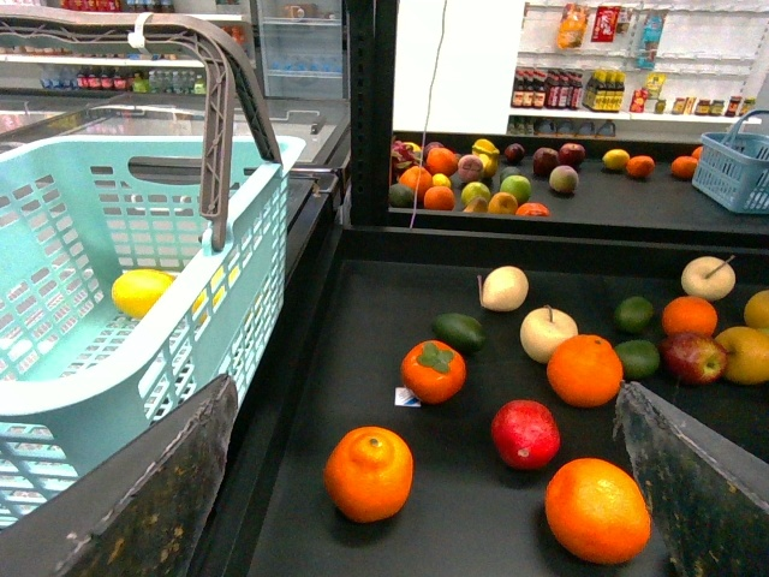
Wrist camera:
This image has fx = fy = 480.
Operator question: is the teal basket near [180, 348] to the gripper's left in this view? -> yes
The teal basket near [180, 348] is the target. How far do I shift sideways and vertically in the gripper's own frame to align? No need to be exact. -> left 0.12 meters and down 0.09 meters
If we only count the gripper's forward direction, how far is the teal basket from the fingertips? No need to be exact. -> 0.14 meters
